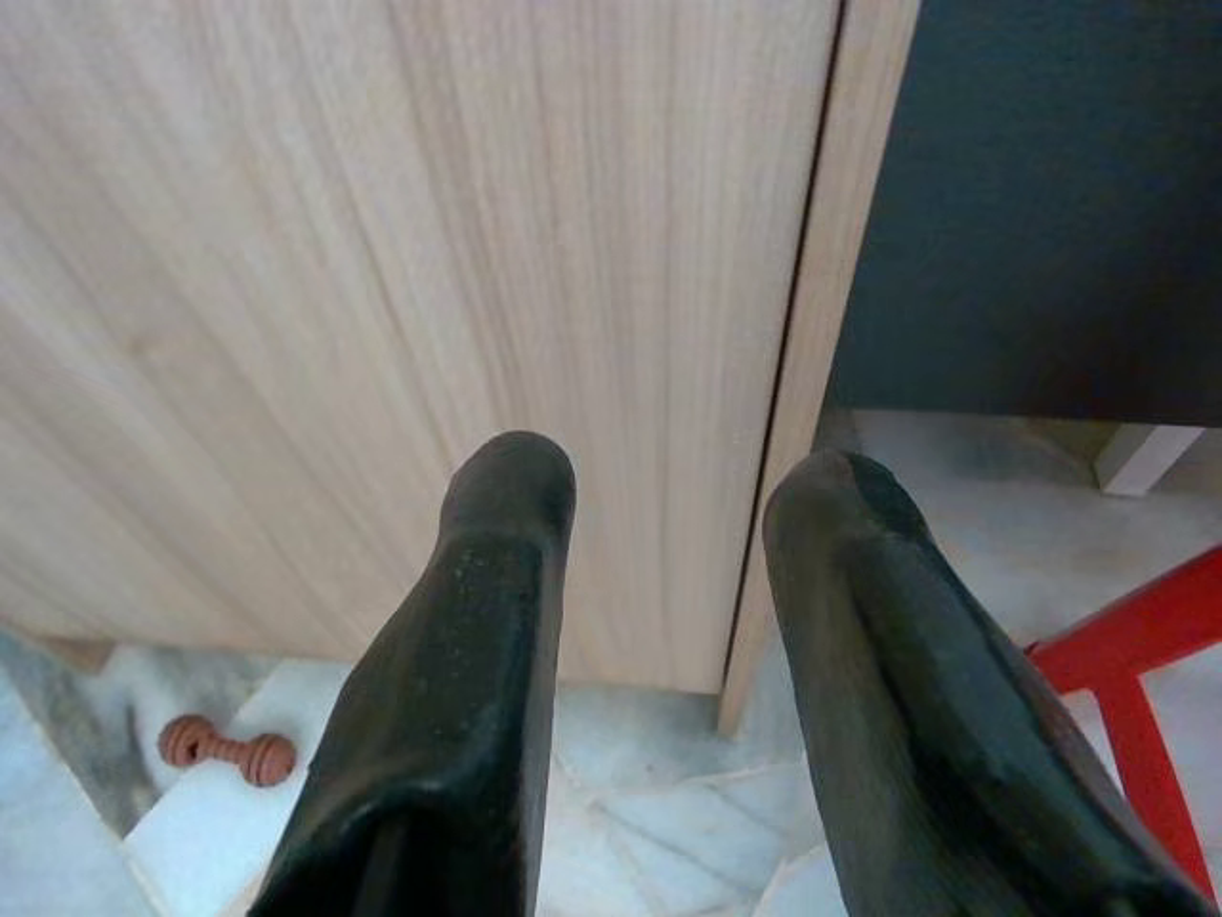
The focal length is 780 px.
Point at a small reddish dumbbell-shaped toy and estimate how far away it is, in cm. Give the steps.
Pixel: (226, 746)
Endpoints: (162, 735), (294, 766)
Size in pixels = √((294 - 162)² + (766 - 735)²) = 136 px
Actual size ≈ 11.0 cm
Depth = focal length × actual size / size in pixels = 780 × 11.0 / 136 = 63.1 cm
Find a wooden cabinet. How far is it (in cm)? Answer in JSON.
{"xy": [382, 285], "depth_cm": 25.5}
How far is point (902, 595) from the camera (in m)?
0.07
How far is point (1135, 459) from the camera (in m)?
0.75
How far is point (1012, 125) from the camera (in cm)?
35.4
